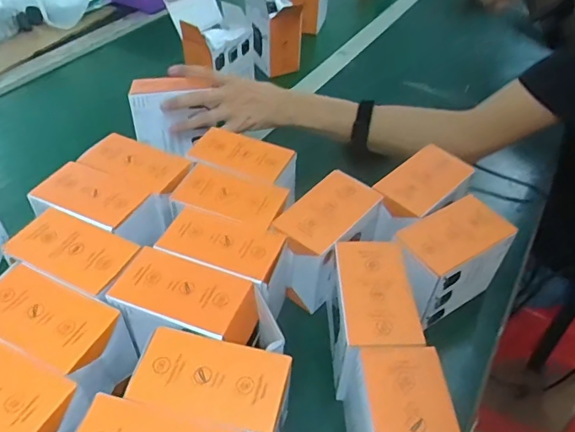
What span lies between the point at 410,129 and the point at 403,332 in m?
0.295

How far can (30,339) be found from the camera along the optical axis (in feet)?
1.218

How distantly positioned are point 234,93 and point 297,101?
3.35 inches

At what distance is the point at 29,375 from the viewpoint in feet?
1.151

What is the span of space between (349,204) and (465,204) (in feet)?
0.408

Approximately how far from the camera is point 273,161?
1.794 ft

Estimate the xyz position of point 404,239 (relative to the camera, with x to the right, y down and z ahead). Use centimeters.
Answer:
(11.2, 2.2, 46.1)

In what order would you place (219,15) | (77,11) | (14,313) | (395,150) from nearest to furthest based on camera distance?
(14,313) → (395,150) → (219,15) → (77,11)

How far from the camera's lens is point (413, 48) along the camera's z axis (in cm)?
130.8

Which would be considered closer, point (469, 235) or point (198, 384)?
point (198, 384)

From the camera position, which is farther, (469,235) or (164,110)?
(164,110)

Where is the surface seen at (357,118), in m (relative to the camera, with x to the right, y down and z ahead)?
(0.097, -0.135, 0.664)

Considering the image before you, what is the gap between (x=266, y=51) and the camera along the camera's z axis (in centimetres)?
88.3

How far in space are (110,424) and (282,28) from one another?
2.307 feet

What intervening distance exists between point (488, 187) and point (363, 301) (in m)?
0.369

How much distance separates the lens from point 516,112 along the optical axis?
1.966 ft

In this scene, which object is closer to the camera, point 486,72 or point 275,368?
point 275,368

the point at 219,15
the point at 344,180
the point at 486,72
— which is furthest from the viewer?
the point at 486,72

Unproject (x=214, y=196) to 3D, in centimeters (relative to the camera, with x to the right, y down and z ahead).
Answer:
(-7.6, -2.1, 50.1)

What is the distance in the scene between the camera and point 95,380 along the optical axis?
0.392 metres

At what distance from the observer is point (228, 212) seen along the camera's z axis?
484mm

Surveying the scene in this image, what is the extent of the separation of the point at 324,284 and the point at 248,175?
0.475 feet

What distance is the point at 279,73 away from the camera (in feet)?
2.985
